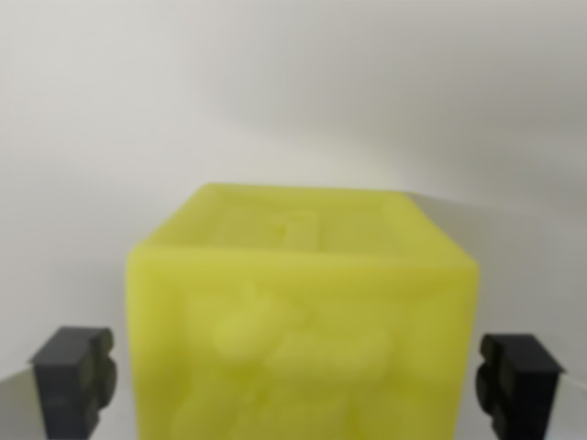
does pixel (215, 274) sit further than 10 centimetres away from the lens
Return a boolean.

false

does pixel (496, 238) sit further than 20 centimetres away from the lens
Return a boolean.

false

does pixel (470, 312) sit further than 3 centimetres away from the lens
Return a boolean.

true

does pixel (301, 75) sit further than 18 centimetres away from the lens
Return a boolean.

false

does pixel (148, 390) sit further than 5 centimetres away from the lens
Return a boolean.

true

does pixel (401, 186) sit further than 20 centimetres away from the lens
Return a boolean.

false

